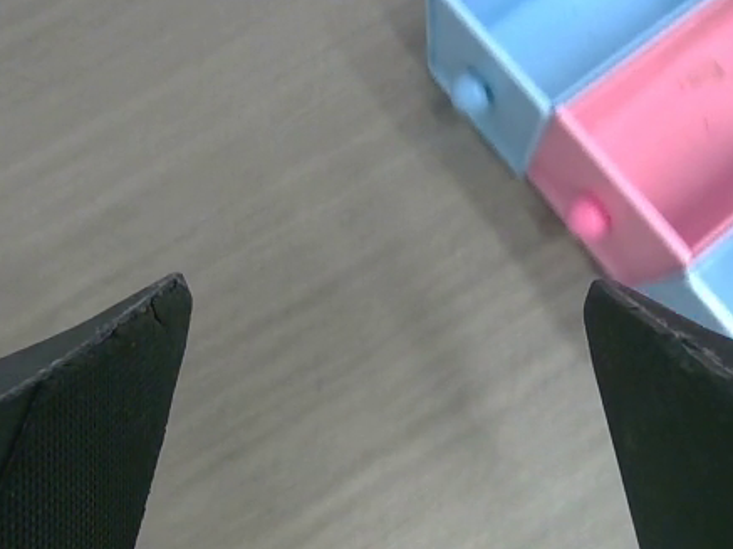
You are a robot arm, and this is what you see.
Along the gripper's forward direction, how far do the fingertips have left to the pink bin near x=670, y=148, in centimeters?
Roughly 14.5 cm ahead of the tips.
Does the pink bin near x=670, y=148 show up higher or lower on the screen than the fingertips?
The pink bin near x=670, y=148 is higher in the picture.
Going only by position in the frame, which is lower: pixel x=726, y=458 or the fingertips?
Pixel x=726, y=458 is lower in the frame.
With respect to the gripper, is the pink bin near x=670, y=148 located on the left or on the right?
Hmm, right.
